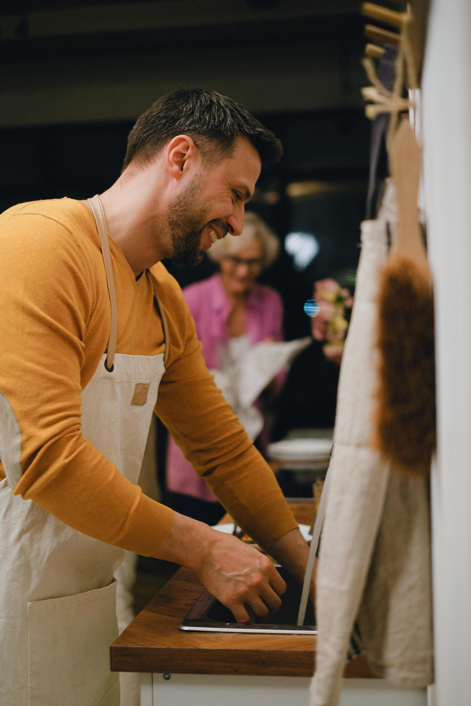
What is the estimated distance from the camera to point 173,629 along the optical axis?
0.89 m

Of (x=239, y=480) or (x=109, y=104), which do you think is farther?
(x=109, y=104)

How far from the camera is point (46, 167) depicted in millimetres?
4379

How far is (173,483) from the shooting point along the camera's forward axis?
2.66 metres

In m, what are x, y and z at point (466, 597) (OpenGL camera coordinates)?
(0.18, -0.19, -0.46)

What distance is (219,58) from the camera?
4070 mm

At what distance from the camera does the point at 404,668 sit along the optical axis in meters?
0.59

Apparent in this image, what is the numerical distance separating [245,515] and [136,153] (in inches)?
31.9

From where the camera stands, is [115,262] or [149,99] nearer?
[115,262]

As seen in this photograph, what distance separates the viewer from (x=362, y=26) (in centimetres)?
364

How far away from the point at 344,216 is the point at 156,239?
10.3ft

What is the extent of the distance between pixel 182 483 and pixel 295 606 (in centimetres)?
161

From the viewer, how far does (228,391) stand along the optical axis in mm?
2561

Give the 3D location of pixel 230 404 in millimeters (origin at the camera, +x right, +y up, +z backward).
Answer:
(-13, -137, -1562)

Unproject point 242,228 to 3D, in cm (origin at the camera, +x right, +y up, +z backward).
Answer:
(1, 26, -123)

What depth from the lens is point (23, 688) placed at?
1.02 m

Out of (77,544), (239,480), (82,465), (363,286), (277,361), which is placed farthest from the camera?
(277,361)

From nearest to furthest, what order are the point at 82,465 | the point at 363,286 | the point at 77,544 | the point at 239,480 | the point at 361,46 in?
the point at 363,286
the point at 82,465
the point at 77,544
the point at 239,480
the point at 361,46

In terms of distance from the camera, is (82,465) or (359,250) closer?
(82,465)

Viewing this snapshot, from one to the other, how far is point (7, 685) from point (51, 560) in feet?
0.74

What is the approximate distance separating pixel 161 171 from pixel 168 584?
81 centimetres

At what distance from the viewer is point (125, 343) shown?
3.81 ft

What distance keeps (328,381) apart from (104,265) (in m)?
3.15
